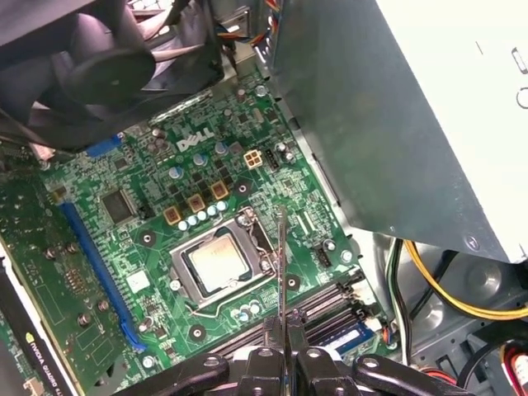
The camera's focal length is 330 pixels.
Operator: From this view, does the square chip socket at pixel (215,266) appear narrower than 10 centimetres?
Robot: yes
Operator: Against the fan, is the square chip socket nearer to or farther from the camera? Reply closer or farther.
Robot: farther
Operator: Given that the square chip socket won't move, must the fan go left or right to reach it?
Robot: right
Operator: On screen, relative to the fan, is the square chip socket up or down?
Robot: down
